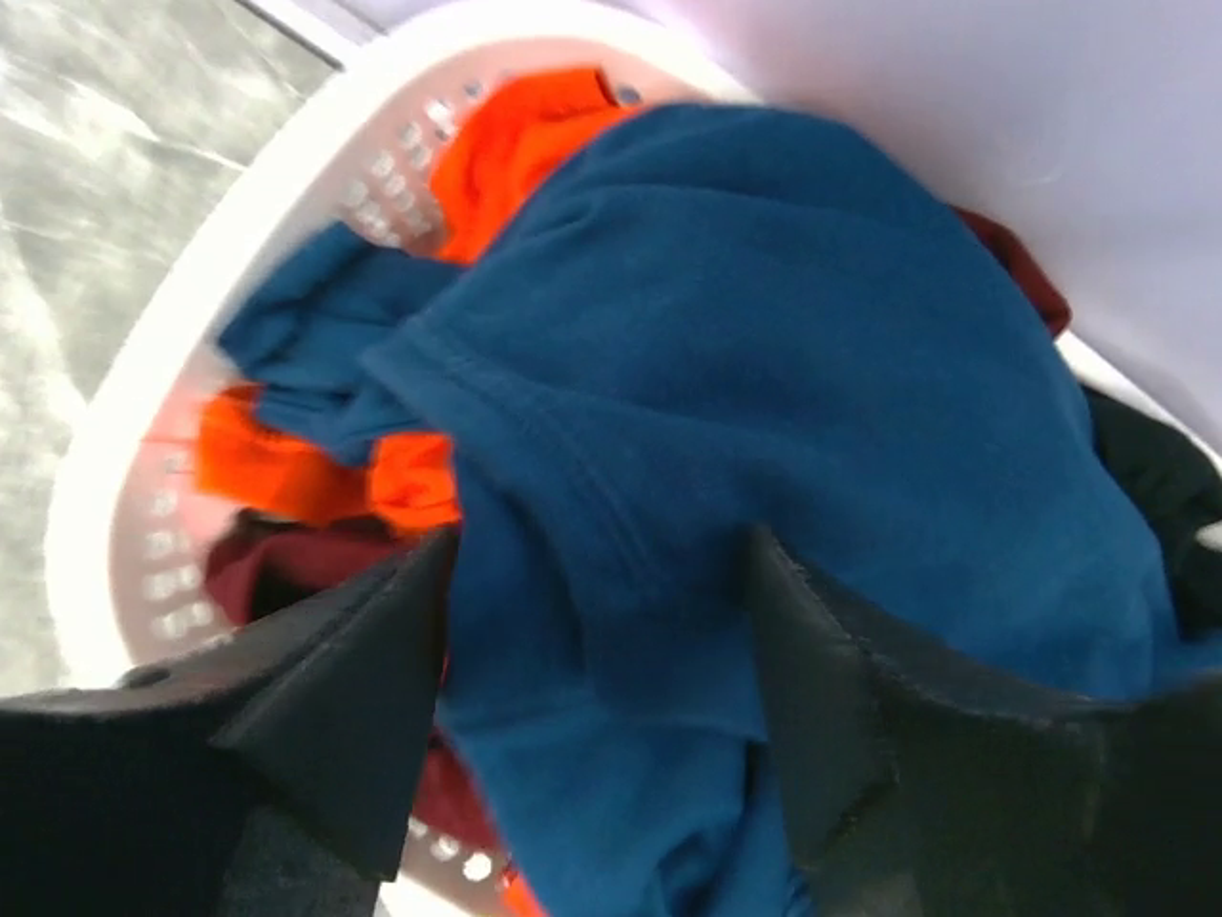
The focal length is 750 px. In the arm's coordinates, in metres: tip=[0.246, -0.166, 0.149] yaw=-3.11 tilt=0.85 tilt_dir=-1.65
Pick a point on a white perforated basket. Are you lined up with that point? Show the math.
White perforated basket: at (128, 533)
Spot straight below the gripper: (599, 548)
Offset right in the picture ≈ -0.121 m
Offset up in the picture ≈ -0.003 m
Picture right, in the arm's axes = (cos(yaw), sin(yaw)) = (cos(-3.11), sin(-3.11)) = (-1.000, -0.032)
Picture up, in the arm's axes = (-sin(yaw), cos(yaw)) = (0.032, -1.000)
Move = offset right × picture right + offset up × picture up = -0.121 × (-1.000, -0.032) + (-0.003) × (0.032, -1.000) = (0.121, 0.007) m
New position = tip + move = (0.246, -0.166) + (0.121, 0.007) = (0.367, -0.159) m
Distance to move = √(0.121² + 0.007²) = 0.121 m
Lined up (within 0.02 m)? 0.121 ≥ 0.02, so no
